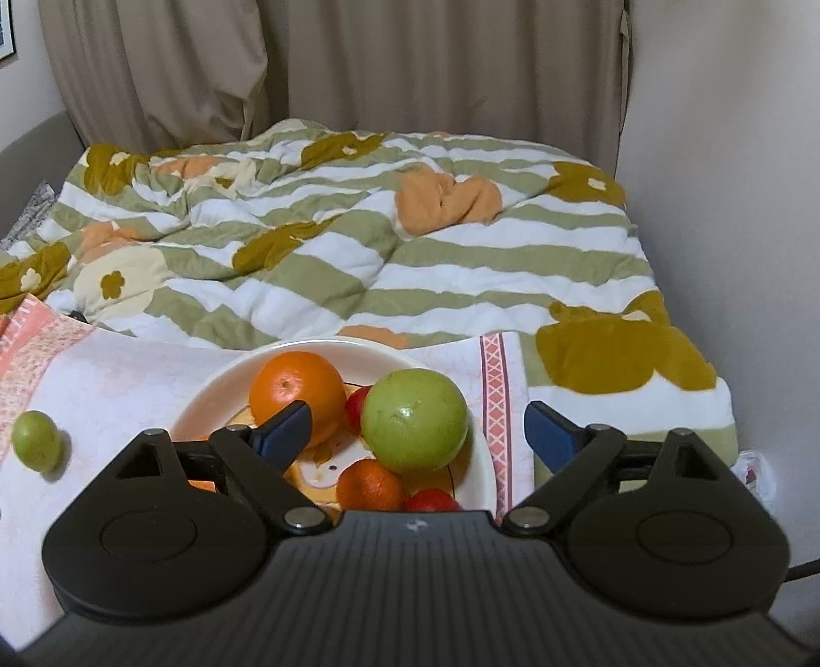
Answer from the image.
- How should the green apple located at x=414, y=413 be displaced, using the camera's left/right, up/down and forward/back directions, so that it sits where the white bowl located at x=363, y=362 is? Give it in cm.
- left 3.3 centimetres, up 1.6 centimetres, forward 6.8 centimetres
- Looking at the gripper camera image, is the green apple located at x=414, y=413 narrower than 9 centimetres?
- yep
